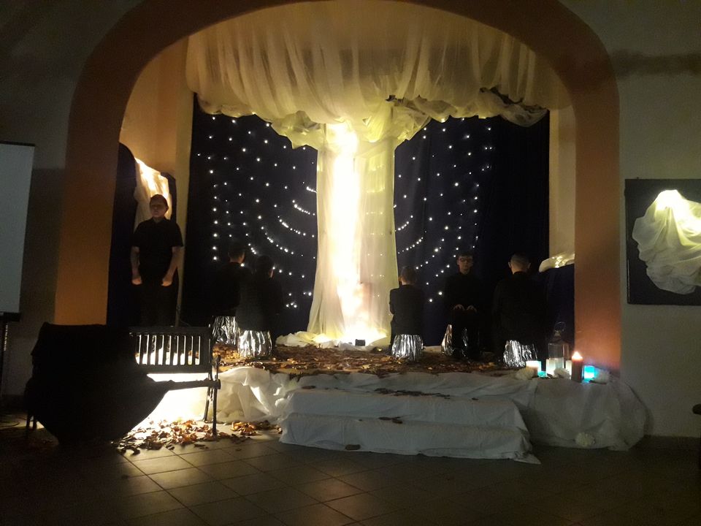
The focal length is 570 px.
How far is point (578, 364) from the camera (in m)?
4.569
